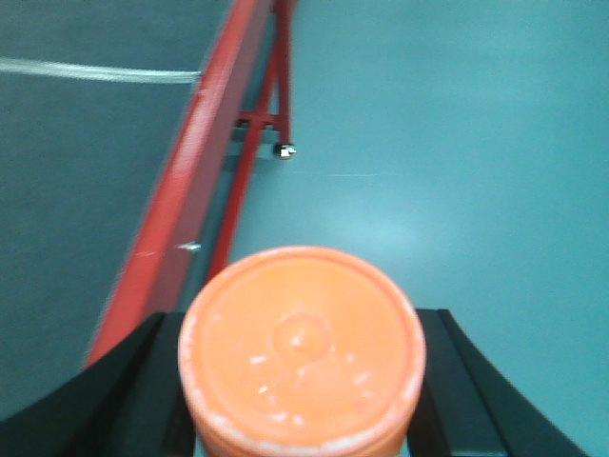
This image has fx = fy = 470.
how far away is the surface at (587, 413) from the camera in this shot 116.8 centimetres
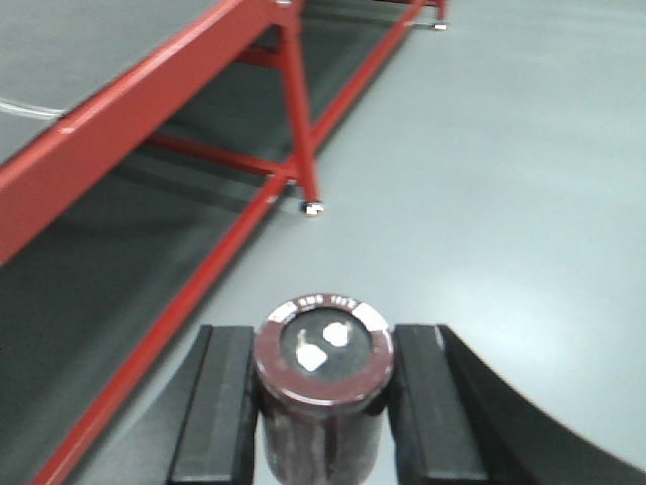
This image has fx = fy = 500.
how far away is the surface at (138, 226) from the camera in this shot 160.0 centimetres
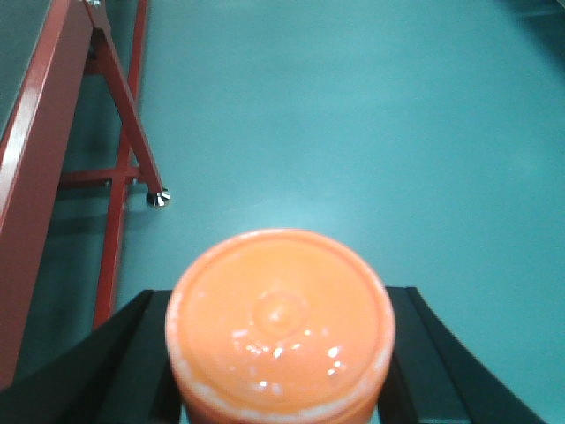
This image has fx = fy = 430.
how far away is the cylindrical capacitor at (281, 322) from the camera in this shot 10.4 centimetres
